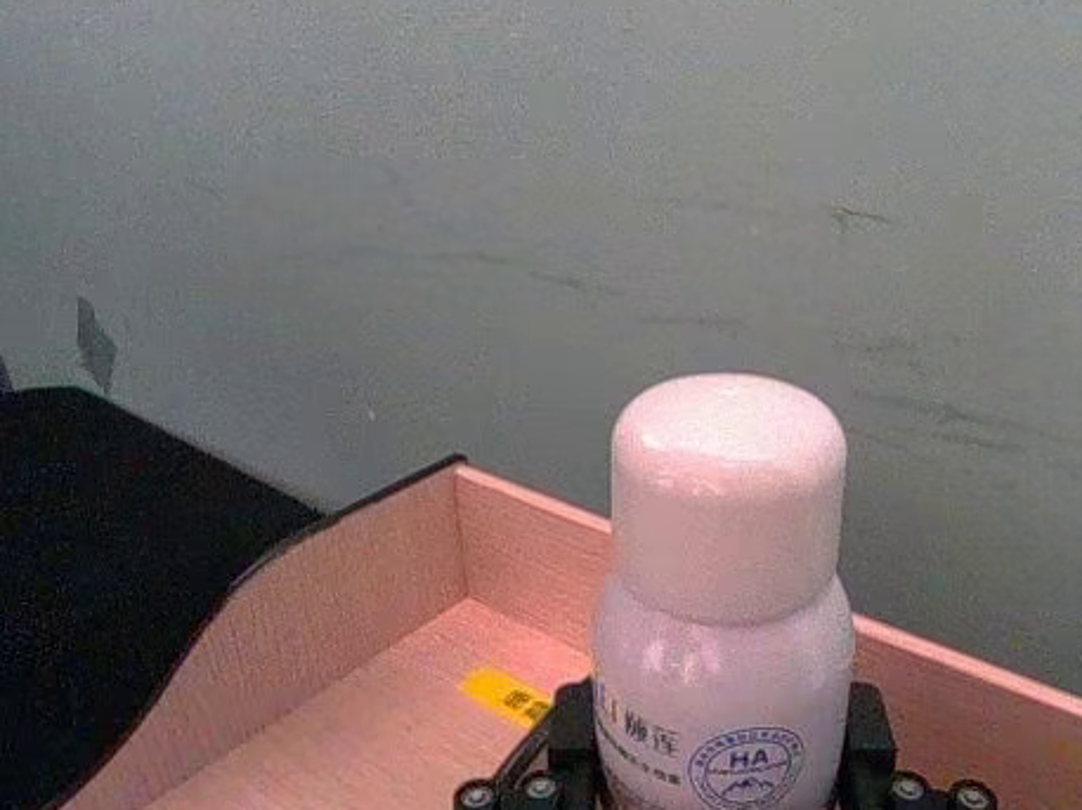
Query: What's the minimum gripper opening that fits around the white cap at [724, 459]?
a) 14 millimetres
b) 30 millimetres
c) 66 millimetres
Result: b
